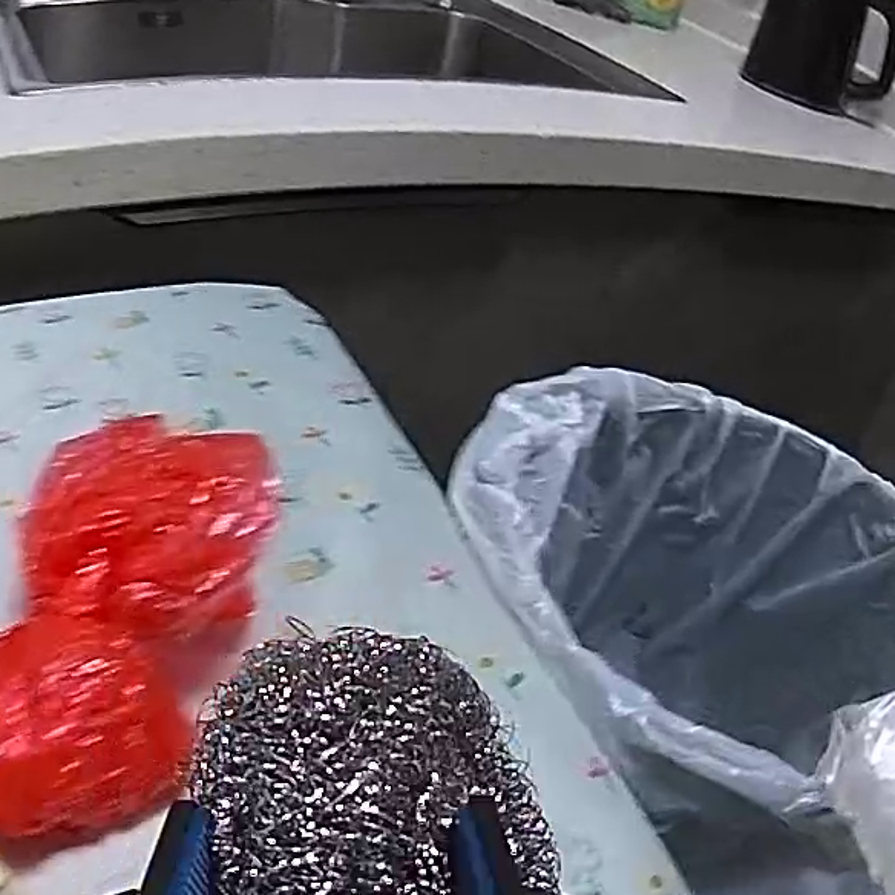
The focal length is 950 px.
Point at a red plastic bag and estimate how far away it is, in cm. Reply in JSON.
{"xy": [48, 728], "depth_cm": 24.0}
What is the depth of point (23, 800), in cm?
23.8
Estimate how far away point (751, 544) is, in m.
0.496
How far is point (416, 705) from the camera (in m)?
0.121
